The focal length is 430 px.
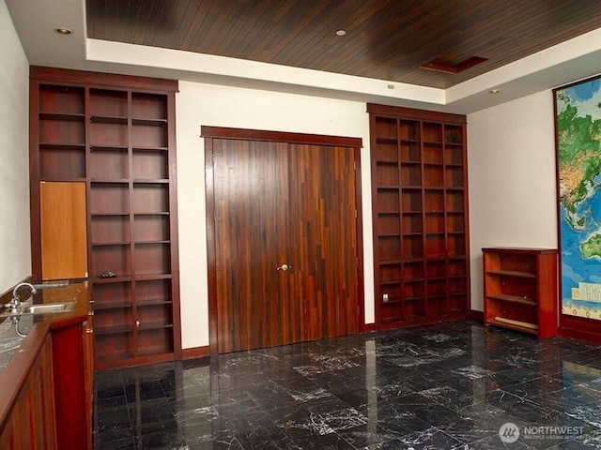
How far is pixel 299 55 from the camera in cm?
441

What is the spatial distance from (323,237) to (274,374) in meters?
1.86

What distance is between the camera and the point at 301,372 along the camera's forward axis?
13.3 feet

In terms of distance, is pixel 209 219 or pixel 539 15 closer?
pixel 539 15

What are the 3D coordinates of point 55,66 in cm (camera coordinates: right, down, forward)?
(-230, -150, 401)

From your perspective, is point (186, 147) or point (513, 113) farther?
point (513, 113)

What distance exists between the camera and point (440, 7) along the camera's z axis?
3.48 metres

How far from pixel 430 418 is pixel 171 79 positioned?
13.1ft

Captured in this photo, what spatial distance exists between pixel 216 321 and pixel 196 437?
194 centimetres

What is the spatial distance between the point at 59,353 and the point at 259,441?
4.37ft

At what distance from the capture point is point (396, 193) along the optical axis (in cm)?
600

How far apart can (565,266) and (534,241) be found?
20.0 inches

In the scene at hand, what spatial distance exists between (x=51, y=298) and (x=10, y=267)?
1.17 ft

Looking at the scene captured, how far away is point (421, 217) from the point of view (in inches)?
237

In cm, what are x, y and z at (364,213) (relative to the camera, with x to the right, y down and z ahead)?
(84, -15, 557)

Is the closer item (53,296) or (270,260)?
(53,296)

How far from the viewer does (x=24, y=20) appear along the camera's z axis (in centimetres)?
308

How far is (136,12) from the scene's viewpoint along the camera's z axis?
3439 millimetres

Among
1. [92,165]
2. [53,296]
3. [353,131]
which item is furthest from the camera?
[353,131]

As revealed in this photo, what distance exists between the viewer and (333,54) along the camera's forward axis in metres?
4.41

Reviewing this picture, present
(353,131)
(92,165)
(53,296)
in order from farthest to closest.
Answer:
(353,131) > (92,165) > (53,296)

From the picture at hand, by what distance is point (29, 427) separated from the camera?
1.52 metres

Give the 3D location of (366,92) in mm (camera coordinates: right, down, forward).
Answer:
(801, -1607, 5156)
